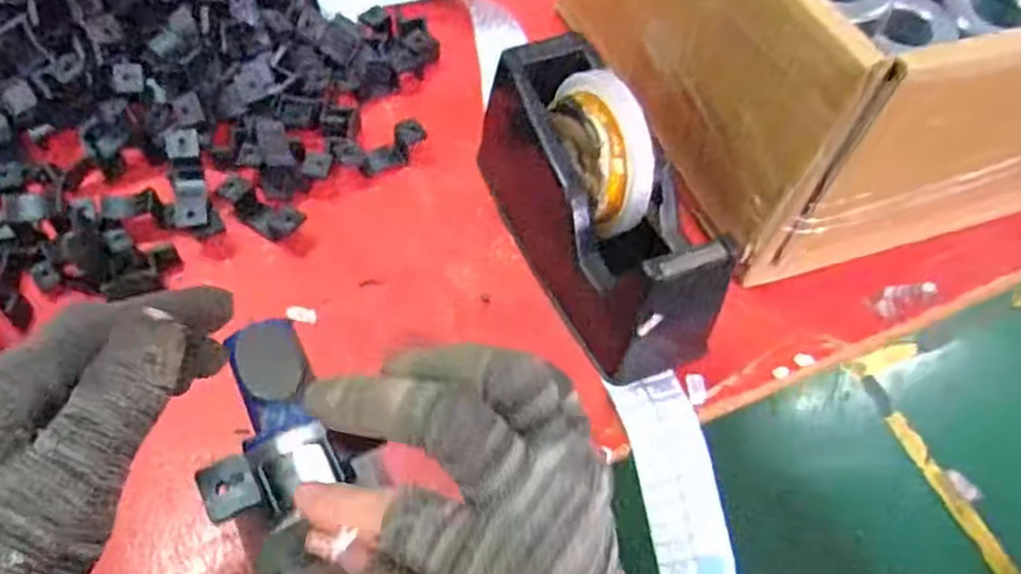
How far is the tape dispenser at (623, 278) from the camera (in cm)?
45.5
